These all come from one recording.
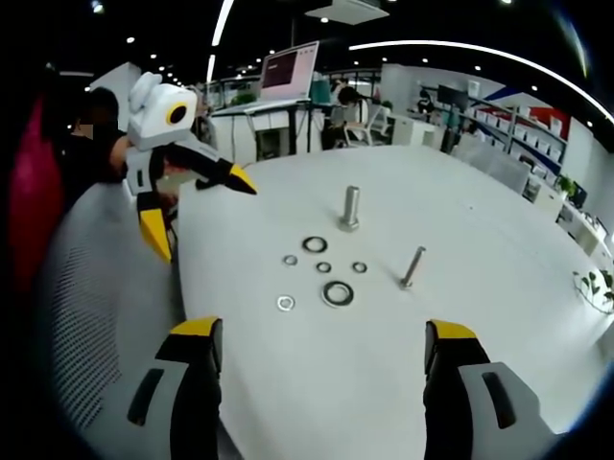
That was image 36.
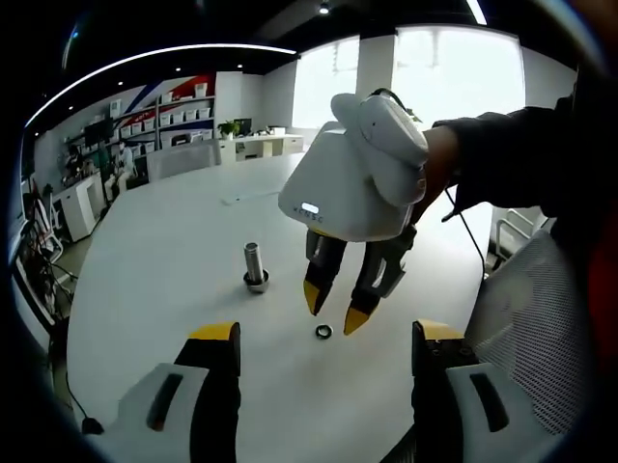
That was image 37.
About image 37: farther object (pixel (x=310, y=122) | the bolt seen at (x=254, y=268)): Pixel (x=310, y=122)
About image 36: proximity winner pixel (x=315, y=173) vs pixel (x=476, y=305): Pixel (x=476, y=305)
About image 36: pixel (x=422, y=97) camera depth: 2855 mm
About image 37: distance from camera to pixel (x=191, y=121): 3385 mm
